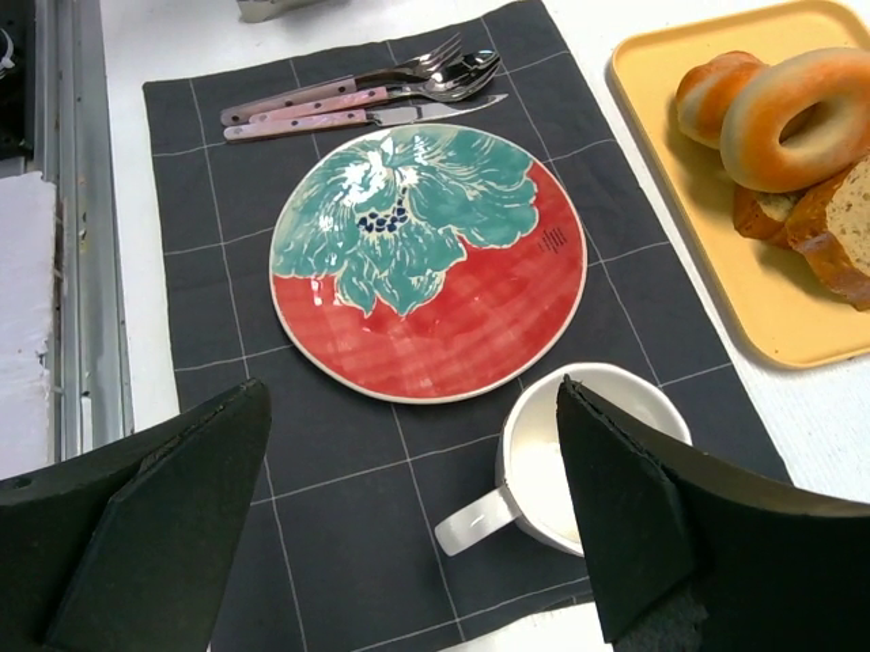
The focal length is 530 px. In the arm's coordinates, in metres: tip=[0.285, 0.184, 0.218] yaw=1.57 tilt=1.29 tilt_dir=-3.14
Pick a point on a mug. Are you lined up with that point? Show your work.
Mug: pixel (530, 496)
Spot straight below the gripper: (427, 484)
Offset right in the image ≈ 0.049 m
Offset up in the image ≈ -0.016 m
Image right, in the arm's axes = (cos(yaw), sin(yaw)) = (cos(1.57), sin(1.57)) = (0.001, 1.000)
Image up, in the arm's axes = (-sin(yaw), cos(yaw)) = (-1.000, 0.001)
Move = offset right × image right + offset up × image up = 0.049 × (0.001, 1.000) + (-0.016) × (-1.000, 0.001) = (0.016, 0.049) m
Goal = tip + move = (0.285, 0.184) + (0.016, 0.049) = (0.301, 0.233) m
Distance to move = √(0.016² + 0.049²) = 0.052 m
Lined up (within 0.02 m)? 0.052 ≥ 0.02, so no
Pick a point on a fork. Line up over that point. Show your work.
Fork: pixel (422, 67)
Spot straight below the gripper: (427, 484)
Offset right in the image ≈ -0.009 m
Offset up in the image ≈ 0.331 m
Image right, in the arm's axes = (cos(yaw), sin(yaw)) = (cos(1.57), sin(1.57)) = (0.001, 1.000)
Image up, in the arm's axes = (-sin(yaw), cos(yaw)) = (-1.000, 0.001)
Move = offset right × image right + offset up × image up = -0.009 × (0.001, 1.000) + 0.331 × (-1.000, 0.001) = (-0.331, -0.009) m
Goal = tip + move = (0.285, 0.184) + (-0.331, -0.009) = (-0.046, 0.175) m
Distance to move = √((-0.331)² + (-0.009)²) = 0.331 m
Already lined up (within 0.02 m)? 0.331 ≥ 0.02, so no
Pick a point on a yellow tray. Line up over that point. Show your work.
Yellow tray: pixel (795, 322)
Spot straight below the gripper: (427, 484)
Offset right in the image ≈ 0.254 m
Offset up in the image ≈ 0.110 m
Image right, in the arm's axes = (cos(yaw), sin(yaw)) = (cos(1.57), sin(1.57)) = (0.001, 1.000)
Image up, in the arm's axes = (-sin(yaw), cos(yaw)) = (-1.000, 0.001)
Move = offset right × image right + offset up × image up = 0.254 × (0.001, 1.000) + 0.110 × (-1.000, 0.001) = (-0.110, 0.254) m
Goal = tip + move = (0.285, 0.184) + (-0.110, 0.254) = (0.175, 0.438) m
Distance to move = √((-0.110)² + 0.254²) = 0.277 m
Already lined up (within 0.02 m)? 0.277 ≥ 0.02, so no
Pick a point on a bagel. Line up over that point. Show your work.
Bagel: pixel (825, 82)
Spot straight below the gripper: (427, 484)
Offset right in the image ≈ 0.240 m
Offset up in the image ≈ 0.225 m
Image right, in the arm's axes = (cos(yaw), sin(yaw)) = (cos(1.57), sin(1.57)) = (0.001, 1.000)
Image up, in the arm's axes = (-sin(yaw), cos(yaw)) = (-1.000, 0.001)
Move = offset right × image right + offset up × image up = 0.240 × (0.001, 1.000) + 0.225 × (-1.000, 0.001) = (-0.225, 0.240) m
Goal = tip + move = (0.285, 0.184) + (-0.225, 0.240) = (0.060, 0.424) m
Distance to move = √((-0.225)² + 0.240²) = 0.329 m
Already lined up (within 0.02 m)? 0.329 ≥ 0.02, so no
